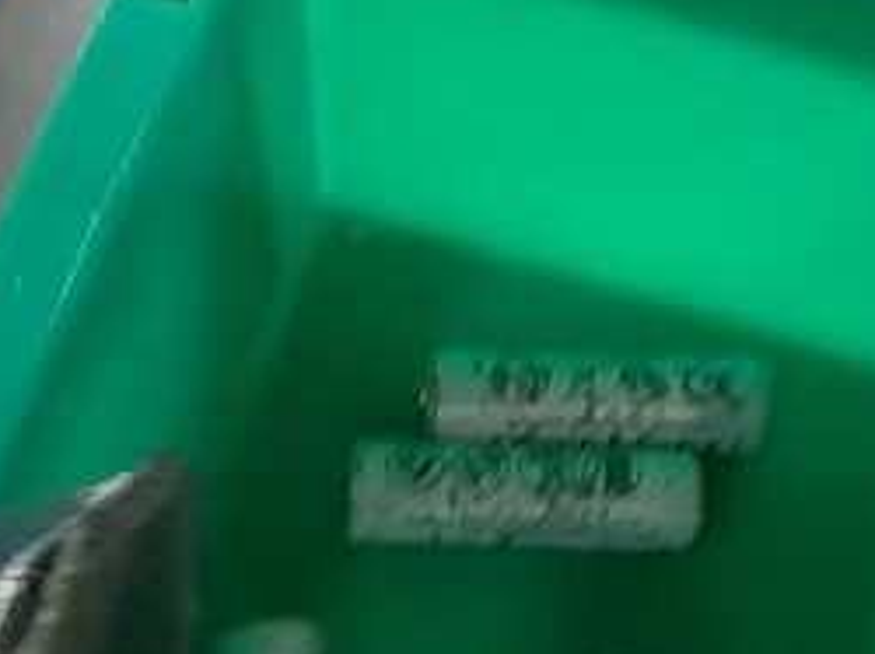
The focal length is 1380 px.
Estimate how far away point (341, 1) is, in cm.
17.6
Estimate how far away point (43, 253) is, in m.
0.133
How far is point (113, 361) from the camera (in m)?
0.147
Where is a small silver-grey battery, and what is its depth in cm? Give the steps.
Pixel: (488, 393)
Edge pixels: (425, 395), (764, 405)
Size in the image = √((764 - 425)² + (405 - 395)²) = 339 px
Actual size ≈ 4.9 cm
Depth = focal length × actual size / size in the image = 1380 × 4.9 / 339 = 19.9 cm
